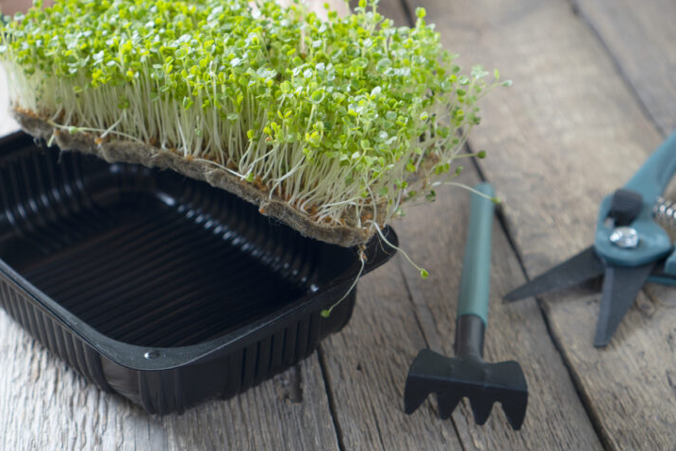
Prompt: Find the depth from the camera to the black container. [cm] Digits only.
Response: 47.2

